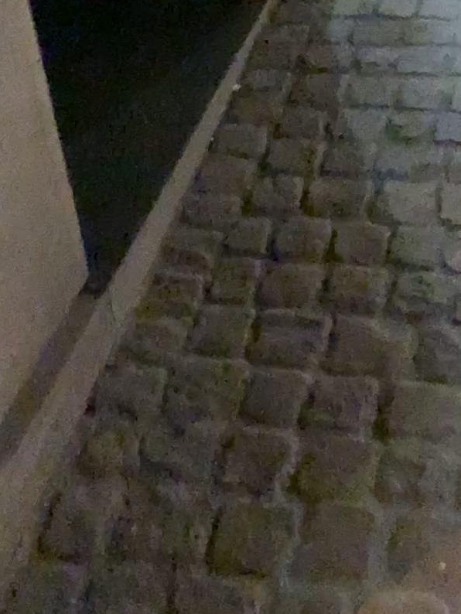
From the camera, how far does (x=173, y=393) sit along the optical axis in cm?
172

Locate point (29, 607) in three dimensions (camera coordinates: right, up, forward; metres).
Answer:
(-0.23, -0.34, 1.49)

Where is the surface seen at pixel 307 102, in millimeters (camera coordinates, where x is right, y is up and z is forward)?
(141, 379, 2265)

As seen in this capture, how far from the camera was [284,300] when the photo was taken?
184 cm

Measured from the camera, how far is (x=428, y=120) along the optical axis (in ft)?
7.08

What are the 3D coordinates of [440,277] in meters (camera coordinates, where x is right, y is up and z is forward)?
(0.31, 0.04, 1.83)

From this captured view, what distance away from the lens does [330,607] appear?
4.71 feet

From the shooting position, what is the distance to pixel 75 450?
1.66 metres

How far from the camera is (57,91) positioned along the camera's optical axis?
2275mm

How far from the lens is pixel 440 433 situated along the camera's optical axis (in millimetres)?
1608

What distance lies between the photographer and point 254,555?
4.94 feet

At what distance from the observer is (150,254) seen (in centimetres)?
192
